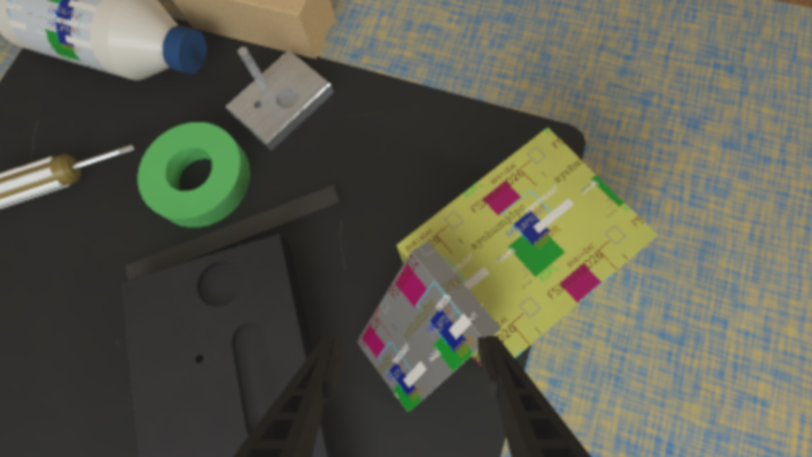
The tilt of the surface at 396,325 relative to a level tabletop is 62°.
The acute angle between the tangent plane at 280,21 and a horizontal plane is 90°.
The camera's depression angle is 73°.
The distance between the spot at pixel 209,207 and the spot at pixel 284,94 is 9.8 centimetres.
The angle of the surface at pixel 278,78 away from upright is 90°.
